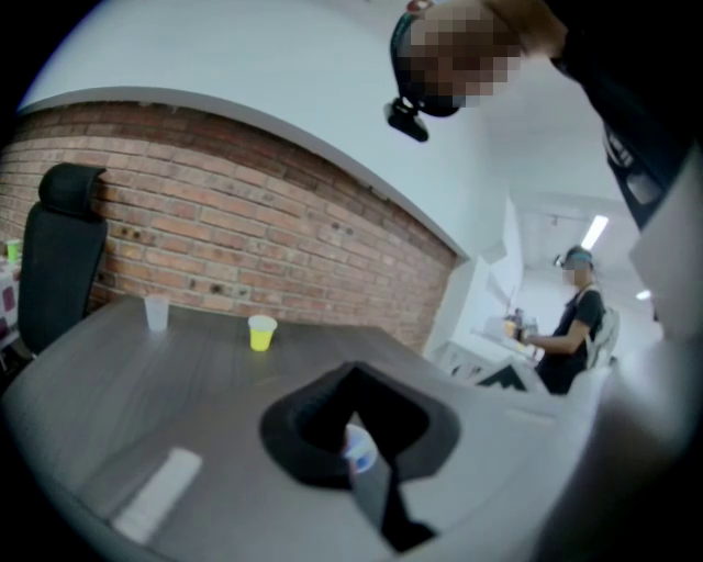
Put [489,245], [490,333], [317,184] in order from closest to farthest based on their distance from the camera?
[317,184] → [489,245] → [490,333]

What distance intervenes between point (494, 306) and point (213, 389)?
3514mm

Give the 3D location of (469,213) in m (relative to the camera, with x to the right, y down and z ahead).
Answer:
(0.820, -0.481, 0.968)

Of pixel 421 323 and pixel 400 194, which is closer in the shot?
pixel 400 194

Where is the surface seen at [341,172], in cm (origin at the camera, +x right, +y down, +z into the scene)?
(-4.5, -44.4, 60.0)

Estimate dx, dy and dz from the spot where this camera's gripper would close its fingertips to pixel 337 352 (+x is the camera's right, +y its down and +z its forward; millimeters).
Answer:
(-56, 183, 416)

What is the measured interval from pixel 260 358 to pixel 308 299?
0.32m

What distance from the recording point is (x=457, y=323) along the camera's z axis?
1119 mm

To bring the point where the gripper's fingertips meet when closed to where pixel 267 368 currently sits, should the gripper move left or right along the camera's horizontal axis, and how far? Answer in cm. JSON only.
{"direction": "left", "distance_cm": 21.3}

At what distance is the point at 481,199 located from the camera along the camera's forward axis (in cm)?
105.3

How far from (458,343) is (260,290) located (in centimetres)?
122.0

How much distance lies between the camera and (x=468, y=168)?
0.87 meters

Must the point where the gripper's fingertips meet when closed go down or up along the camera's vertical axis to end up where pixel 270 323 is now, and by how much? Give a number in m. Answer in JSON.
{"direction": "down", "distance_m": 0.061}

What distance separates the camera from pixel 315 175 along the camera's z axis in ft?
1.82

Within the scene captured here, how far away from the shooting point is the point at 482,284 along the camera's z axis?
1.23m

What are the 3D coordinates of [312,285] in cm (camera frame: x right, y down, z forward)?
(-16.0, 1.5, 65.8)

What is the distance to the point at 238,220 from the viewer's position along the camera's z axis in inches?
18.34

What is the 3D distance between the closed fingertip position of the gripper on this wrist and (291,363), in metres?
0.37

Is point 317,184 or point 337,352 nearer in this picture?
point 337,352

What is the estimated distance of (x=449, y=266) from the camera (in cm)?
120.3

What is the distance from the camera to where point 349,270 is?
0.73 m

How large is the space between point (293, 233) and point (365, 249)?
327mm

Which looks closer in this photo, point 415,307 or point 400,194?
point 400,194

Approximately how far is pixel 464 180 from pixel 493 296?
2.21 metres

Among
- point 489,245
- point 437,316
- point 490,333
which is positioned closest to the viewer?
point 489,245

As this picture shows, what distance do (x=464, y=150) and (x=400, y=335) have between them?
4.373 feet

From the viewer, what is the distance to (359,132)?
0.46 meters
